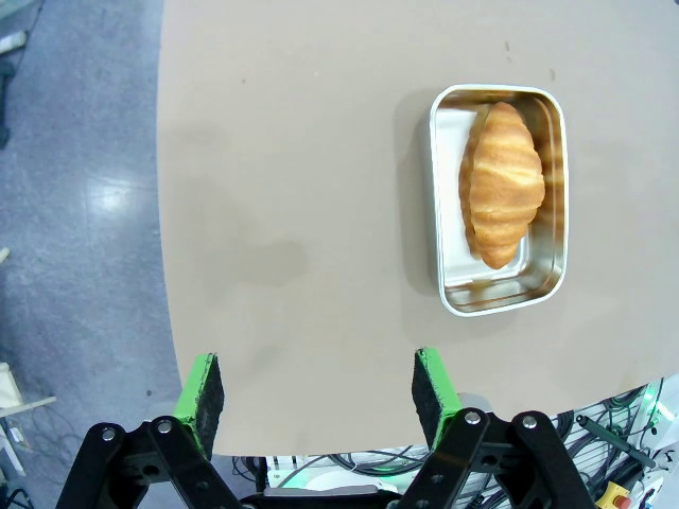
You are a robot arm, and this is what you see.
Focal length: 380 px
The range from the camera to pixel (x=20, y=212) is 103.3 centimeters.
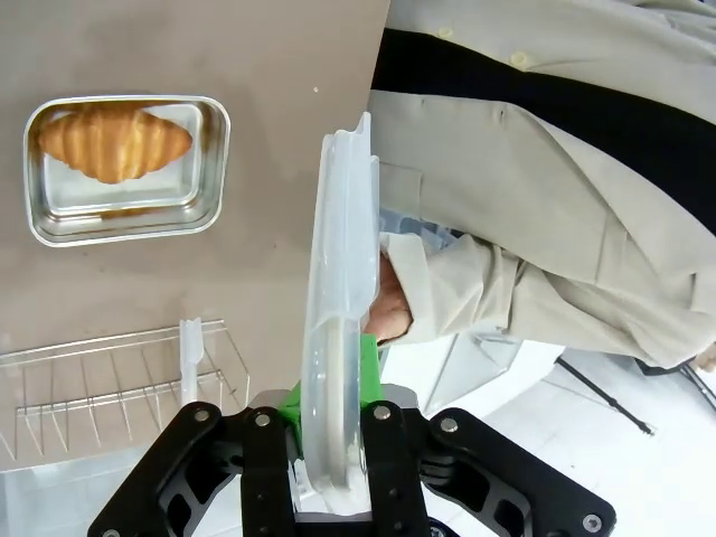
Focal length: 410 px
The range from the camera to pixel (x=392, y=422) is 10.1 centimeters.
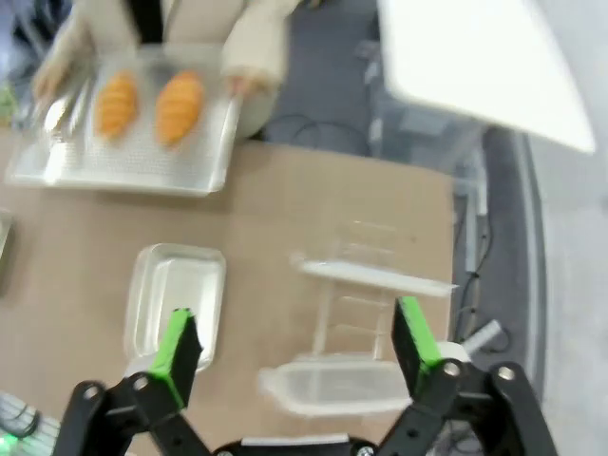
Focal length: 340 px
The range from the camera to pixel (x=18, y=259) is 52.7 centimeters.
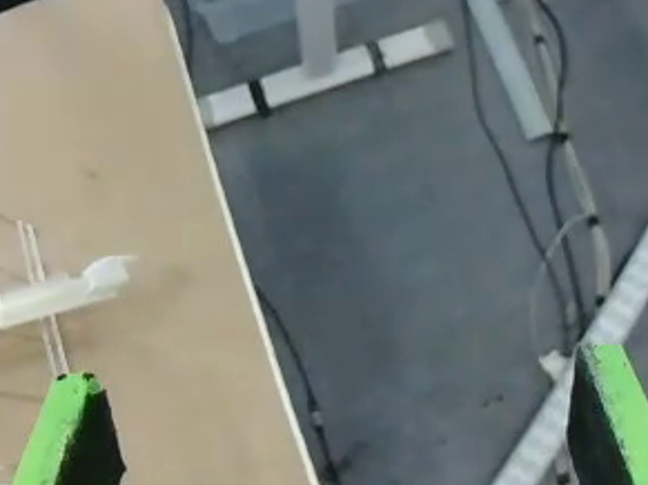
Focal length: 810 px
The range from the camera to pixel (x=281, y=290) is 136.6 centimeters.
